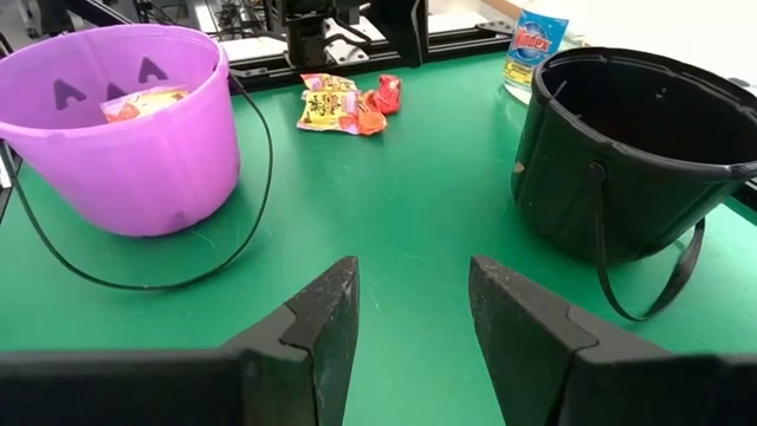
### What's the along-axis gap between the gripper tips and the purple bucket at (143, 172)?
17.5 centimetres

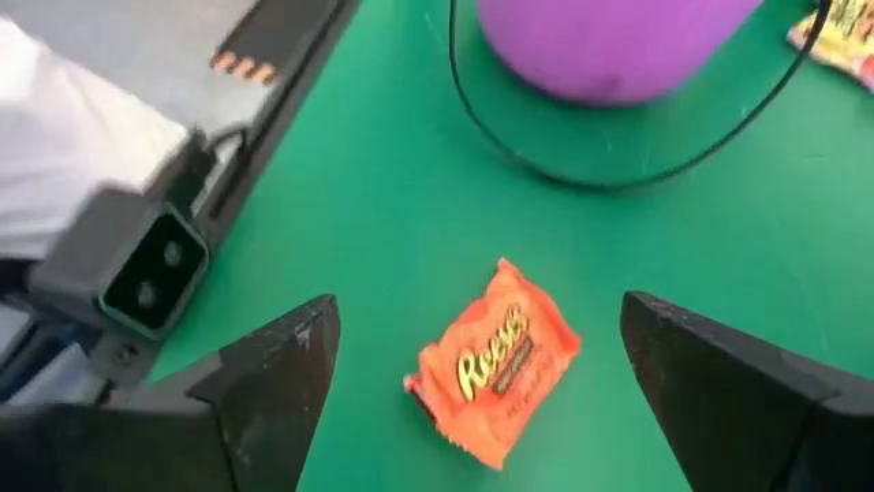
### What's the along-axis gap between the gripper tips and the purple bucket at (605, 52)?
14.5 centimetres

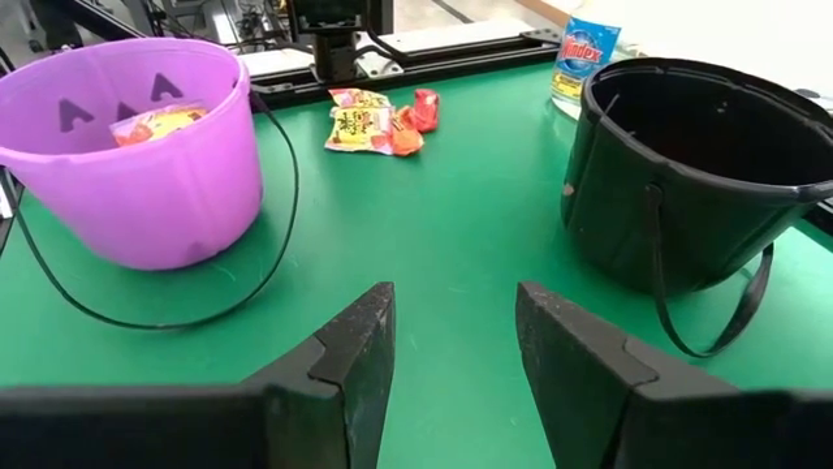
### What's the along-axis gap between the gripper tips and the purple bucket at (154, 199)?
17.2 centimetres

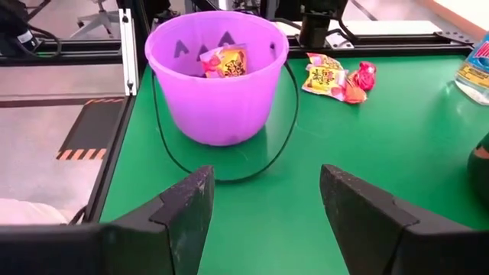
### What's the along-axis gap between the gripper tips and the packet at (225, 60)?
29.8 centimetres

